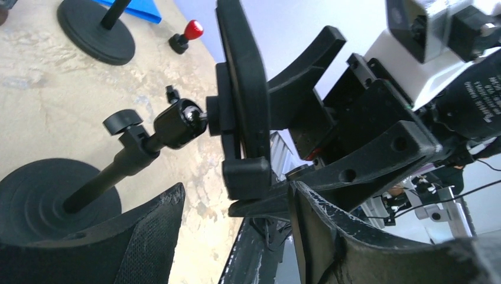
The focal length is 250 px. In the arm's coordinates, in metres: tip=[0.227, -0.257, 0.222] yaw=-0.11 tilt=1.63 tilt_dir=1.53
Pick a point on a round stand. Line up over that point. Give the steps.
Round stand: pixel (37, 186)
Where the gripper would land: (75, 276)
Error right in the image ≈ -0.072 m
Error up in the image ≈ 0.056 m
Image right, in the arm's axes = (cos(yaw), sin(yaw)) = (cos(-0.11), sin(-0.11)) = (0.994, -0.110)
Image up, in the arm's axes = (-sin(yaw), cos(yaw)) = (0.110, 0.994)
Move = error right × image right + error up × image up = -0.072 × (0.994, -0.110) + 0.056 × (0.110, 0.994) = (-0.065, 0.064) m
Goal = tip + move = (0.227, -0.257) + (-0.065, 0.064) = (0.162, -0.193) m
Length of the move = √((-0.065)² + 0.064²) = 0.091 m
Lined up already (within 0.02 m)? 0.091 ≥ 0.02, so no
